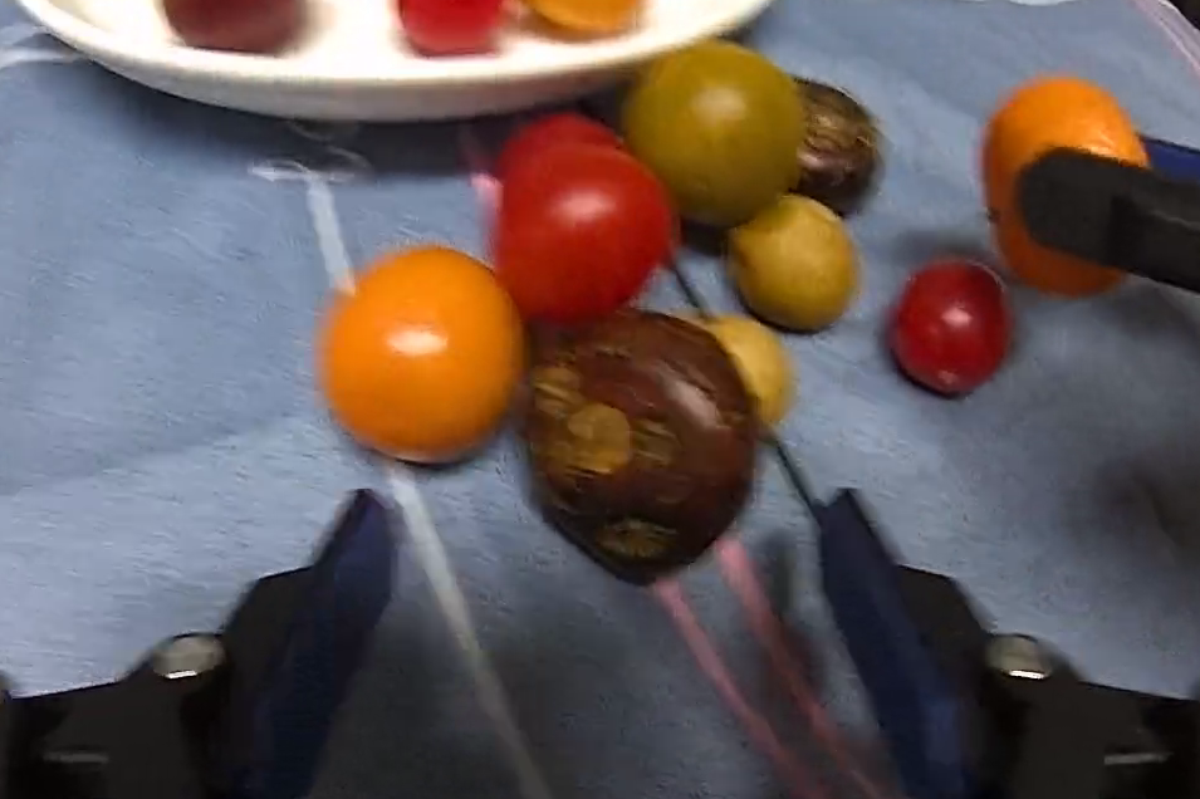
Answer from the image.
If a scanner swept across the photo starting from its right edge, which would it reach first, the green-yellow fruit at pixel 714,132 or the red cherry tomato at pixel 950,327?
(A) the red cherry tomato (B) the green-yellow fruit
Answer: A
Would pushing the orange tomato at pixel 422,354 away from the dark brown fruit at pixel 642,446 send it rightward in this image?
(A) no (B) yes
Answer: A
If a tape measure were stretched from the dark brown fruit at pixel 642,446 to the orange tomato at pixel 422,354, which way would it unroll in the image, right or left?
(A) left (B) right
Answer: A
Turn the image upside down: which of the red cherry tomato at pixel 950,327 or the green-yellow fruit at pixel 714,132 would now appear higher?
(A) the red cherry tomato (B) the green-yellow fruit
Answer: A
